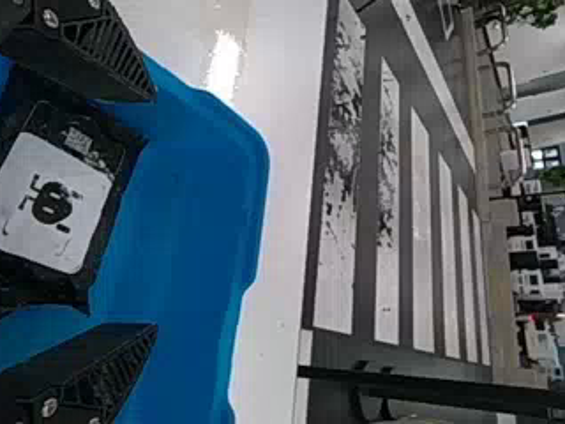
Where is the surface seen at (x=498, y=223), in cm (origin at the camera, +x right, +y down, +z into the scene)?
(368.2, 19.5, 636.1)

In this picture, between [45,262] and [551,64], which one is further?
[551,64]

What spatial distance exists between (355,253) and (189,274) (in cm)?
209.2

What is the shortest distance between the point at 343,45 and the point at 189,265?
2580mm

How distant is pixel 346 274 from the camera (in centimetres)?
217.5

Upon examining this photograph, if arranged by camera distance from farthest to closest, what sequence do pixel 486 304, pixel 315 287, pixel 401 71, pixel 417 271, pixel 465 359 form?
pixel 486 304
pixel 465 359
pixel 401 71
pixel 417 271
pixel 315 287

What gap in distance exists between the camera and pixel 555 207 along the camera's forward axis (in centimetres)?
660.0

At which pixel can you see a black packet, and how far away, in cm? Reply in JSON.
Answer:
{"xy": [115, 163], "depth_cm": 24.8}

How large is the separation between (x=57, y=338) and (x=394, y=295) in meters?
2.714

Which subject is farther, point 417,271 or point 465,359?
point 465,359

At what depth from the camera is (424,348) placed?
3.089 meters

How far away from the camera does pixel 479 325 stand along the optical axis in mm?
4887

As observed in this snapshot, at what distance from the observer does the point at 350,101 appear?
2522mm

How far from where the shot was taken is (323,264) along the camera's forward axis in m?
1.995

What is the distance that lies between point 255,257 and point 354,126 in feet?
7.766

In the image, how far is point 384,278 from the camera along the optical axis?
261.5 centimetres

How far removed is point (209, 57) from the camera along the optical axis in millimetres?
386

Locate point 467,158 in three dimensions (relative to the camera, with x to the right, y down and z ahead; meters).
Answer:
(2.745, -0.802, 5.578)
